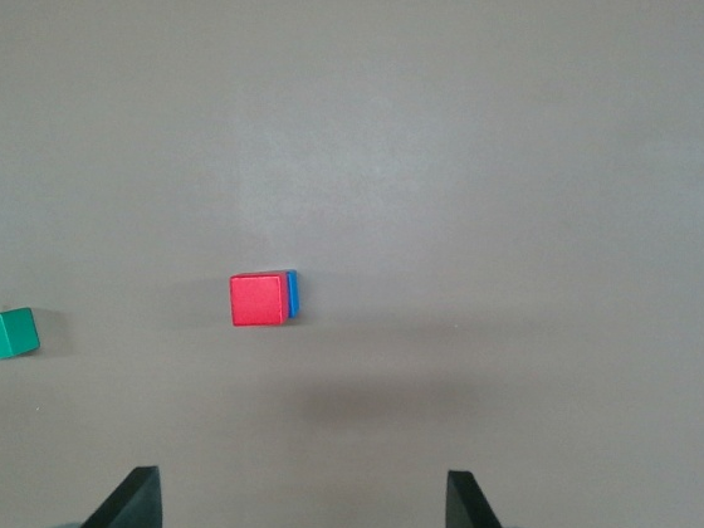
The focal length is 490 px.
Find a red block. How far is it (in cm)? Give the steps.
Location: (259, 299)
Edge pixels: (230, 298), (288, 298)
Apparent span = 288 - 230 = 58 px
Actual span ~ 5.6 cm
Depth = focal length * actual span / apparent span = 490 * 5.6 / 58 = 47.3 cm
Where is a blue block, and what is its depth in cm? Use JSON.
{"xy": [292, 293], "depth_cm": 52.6}
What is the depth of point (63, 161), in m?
0.557
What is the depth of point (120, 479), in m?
0.606
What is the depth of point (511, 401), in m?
0.578
